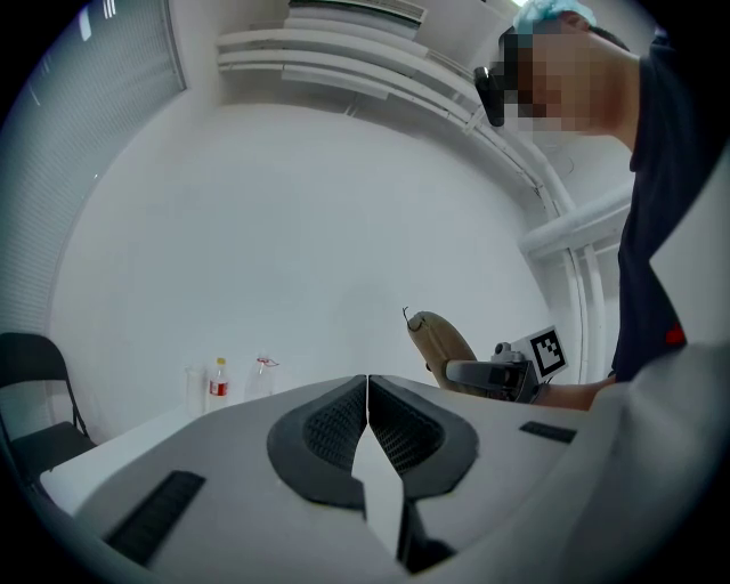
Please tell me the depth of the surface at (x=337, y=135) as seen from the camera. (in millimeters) 904 millimeters.
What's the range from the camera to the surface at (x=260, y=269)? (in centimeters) 61.7 centimeters.
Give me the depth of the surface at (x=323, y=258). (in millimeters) 699 millimeters.
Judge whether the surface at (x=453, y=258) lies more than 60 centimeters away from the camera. Yes.
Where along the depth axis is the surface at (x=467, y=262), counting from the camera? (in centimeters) 94.1 centimeters.
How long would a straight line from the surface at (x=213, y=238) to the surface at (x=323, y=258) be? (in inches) 19.5 inches.
